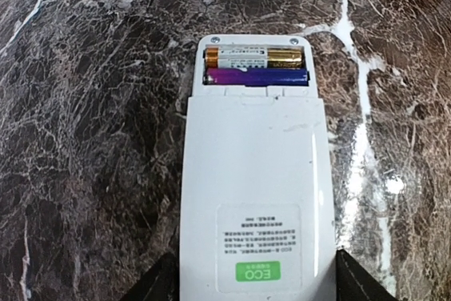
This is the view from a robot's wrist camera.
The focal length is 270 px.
Measure the gap from the fingertips to the blue-purple battery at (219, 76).
=> 77mm
